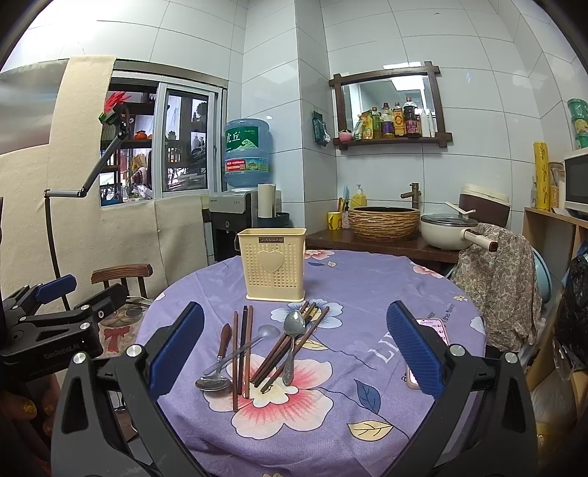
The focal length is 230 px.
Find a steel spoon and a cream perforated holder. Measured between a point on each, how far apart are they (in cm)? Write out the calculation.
Steel spoon: at (217, 381), depth: about 23.7 cm
Cream perforated holder: at (272, 254), depth: about 46.7 cm
Offset in the image plane: about 16.1 cm
Depth offset = 46.7 - 23.7 = 23.0 cm
Straight-line distance = sqrt(offset in the image plane^2 + depth offset^2) = sqrt(16.1^2 + 23.0^2) = 28.1 cm
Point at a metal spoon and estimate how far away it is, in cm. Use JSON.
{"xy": [294, 327], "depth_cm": 36.1}
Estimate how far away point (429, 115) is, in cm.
98.5
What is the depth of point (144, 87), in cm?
87.6
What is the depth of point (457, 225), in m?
0.720
